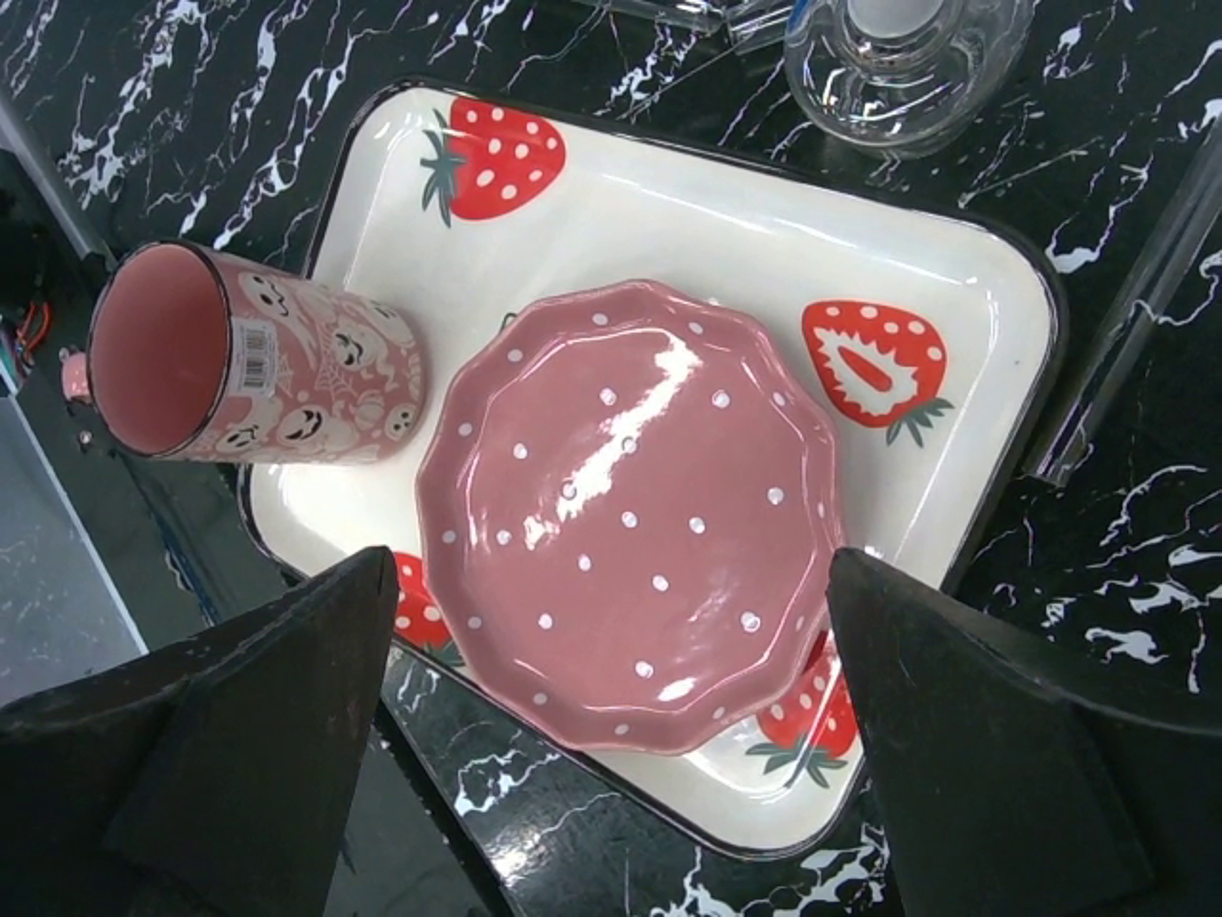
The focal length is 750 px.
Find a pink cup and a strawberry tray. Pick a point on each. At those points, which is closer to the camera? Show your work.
Pink cup: pixel (226, 358), depth ≈ 27.1 cm
Strawberry tray: pixel (472, 209), depth ≈ 37.1 cm
Depths: 27.1 < 37.1
Answer: pink cup
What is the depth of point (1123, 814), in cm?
6.2
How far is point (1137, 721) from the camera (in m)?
0.062
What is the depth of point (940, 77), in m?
0.243
